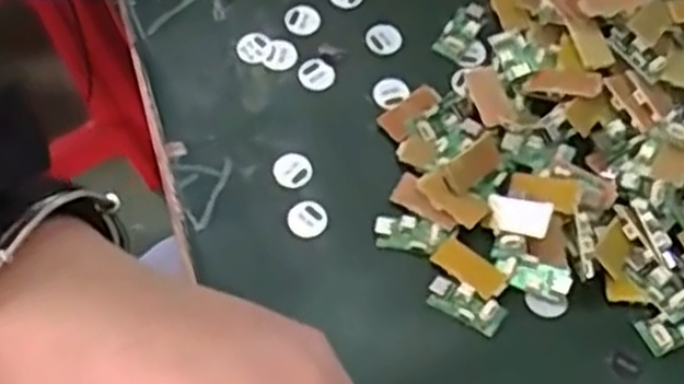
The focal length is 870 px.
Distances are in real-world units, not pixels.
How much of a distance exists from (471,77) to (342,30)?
0.068 meters

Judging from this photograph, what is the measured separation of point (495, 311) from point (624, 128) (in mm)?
112

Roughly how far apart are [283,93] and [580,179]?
0.459 ft

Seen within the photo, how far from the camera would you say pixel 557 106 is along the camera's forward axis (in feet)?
1.309

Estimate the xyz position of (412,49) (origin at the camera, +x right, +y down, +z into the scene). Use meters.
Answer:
(0.034, -0.069, 0.423)

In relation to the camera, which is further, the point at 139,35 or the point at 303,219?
the point at 139,35

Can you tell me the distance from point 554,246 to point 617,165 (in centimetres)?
5.6

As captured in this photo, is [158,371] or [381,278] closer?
[158,371]

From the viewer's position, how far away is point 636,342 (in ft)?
1.140

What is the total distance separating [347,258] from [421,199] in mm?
42

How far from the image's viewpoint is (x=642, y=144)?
0.388m

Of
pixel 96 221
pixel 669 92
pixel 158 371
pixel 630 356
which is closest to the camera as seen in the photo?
pixel 158 371

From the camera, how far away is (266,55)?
416 mm

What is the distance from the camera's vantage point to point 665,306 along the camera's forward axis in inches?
13.79

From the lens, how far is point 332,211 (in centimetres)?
38.0

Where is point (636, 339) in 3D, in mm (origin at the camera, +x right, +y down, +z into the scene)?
(119, 60, 348)

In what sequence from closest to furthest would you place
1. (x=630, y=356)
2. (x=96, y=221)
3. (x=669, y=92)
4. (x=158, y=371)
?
(x=158, y=371)
(x=96, y=221)
(x=630, y=356)
(x=669, y=92)

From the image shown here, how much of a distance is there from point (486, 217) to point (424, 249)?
0.102 feet

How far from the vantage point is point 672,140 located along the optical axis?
380 mm

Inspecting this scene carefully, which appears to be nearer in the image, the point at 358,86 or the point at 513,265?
the point at 513,265

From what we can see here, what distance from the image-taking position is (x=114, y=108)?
1.049 metres

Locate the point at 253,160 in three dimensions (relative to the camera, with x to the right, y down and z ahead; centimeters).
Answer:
(-4.0, -1.4, 38.9)

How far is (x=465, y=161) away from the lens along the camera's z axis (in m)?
0.380
